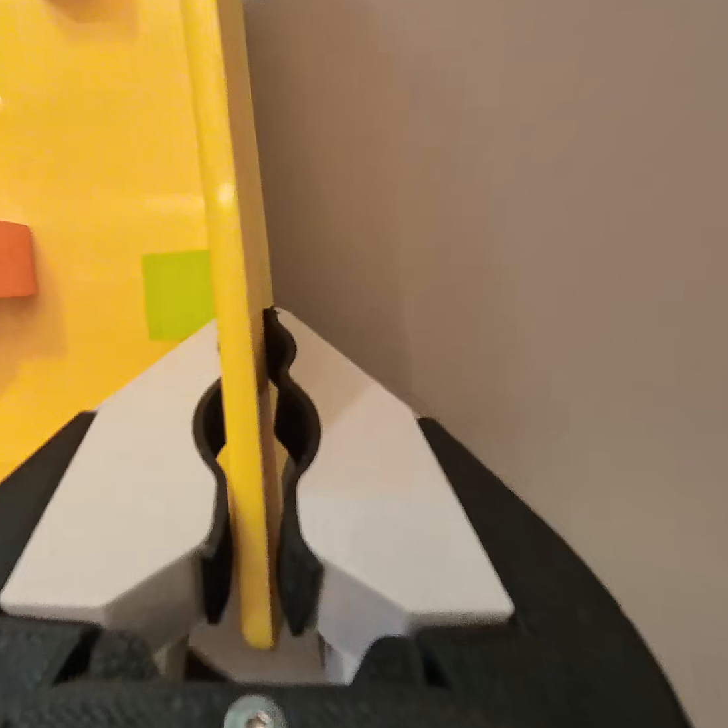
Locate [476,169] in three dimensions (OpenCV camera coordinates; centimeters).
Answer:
(4.5, -8.5, 24.6)

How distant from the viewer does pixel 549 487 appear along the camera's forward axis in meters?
0.25

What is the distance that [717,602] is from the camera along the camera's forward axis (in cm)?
25.3

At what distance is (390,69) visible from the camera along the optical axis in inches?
9.60

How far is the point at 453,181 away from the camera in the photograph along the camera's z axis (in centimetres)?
24.6

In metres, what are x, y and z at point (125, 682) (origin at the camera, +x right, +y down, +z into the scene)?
(-0.025, 0.033, 0.053)

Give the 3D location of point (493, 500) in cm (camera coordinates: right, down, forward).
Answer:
(1.7, 2.0, 8.4)

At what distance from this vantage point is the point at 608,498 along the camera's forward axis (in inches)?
9.90

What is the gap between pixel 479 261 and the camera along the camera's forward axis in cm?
24.8

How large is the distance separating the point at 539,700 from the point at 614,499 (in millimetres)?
209

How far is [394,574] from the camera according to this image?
0.230 ft

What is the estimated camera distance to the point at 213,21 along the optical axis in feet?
0.28

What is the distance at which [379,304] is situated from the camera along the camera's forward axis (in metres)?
0.25
